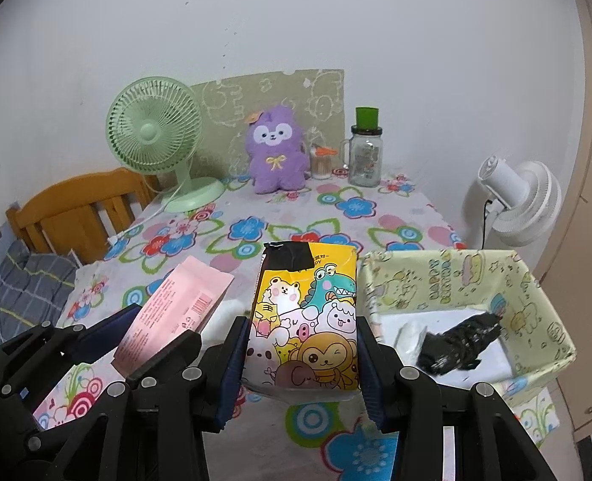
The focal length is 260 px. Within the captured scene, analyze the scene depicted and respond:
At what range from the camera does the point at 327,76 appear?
57.7 centimetres

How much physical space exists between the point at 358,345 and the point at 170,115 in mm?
512

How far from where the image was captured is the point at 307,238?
1.465 ft

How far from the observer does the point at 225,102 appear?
611 mm

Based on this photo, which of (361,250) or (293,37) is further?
(293,37)

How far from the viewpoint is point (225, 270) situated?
39.1cm

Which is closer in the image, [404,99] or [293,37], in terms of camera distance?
[293,37]

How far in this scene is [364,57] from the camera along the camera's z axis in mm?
541

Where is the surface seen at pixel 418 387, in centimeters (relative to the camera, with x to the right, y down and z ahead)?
(3.8, 4.5, 6.4)

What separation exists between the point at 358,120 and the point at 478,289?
17.18 inches

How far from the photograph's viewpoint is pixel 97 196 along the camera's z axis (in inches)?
27.08

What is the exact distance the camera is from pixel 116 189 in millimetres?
681

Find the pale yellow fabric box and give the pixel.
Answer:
[547, 306]

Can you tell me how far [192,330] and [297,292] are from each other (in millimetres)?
67

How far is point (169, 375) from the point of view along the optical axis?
99 mm

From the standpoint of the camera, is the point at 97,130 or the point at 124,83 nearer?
the point at 124,83

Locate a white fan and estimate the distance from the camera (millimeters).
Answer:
(518, 196), 543 millimeters

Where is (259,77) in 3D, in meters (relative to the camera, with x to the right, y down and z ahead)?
(-0.094, -0.421, 0.577)

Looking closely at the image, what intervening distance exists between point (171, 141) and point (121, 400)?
51.1 centimetres

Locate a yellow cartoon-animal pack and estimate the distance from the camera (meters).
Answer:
(305, 323), 0.105 meters
